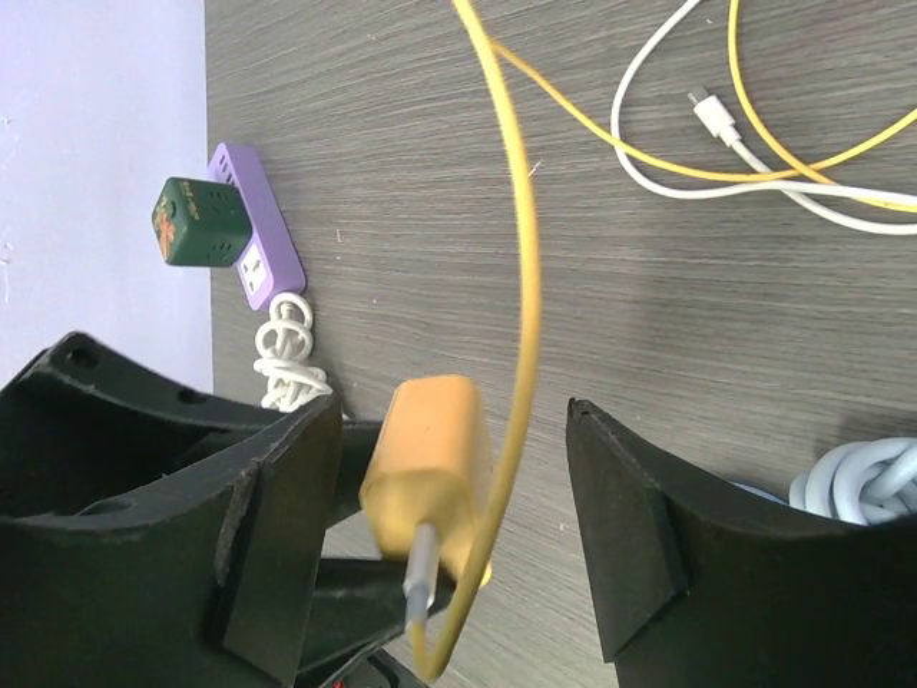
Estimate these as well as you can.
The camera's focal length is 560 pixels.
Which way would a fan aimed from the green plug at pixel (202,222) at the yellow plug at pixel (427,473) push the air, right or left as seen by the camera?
right
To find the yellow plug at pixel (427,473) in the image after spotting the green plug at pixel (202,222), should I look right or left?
right
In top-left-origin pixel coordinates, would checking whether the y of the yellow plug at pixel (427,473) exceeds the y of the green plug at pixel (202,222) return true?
yes
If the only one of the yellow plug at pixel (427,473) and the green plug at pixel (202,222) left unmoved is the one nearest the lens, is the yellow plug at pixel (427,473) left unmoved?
yes
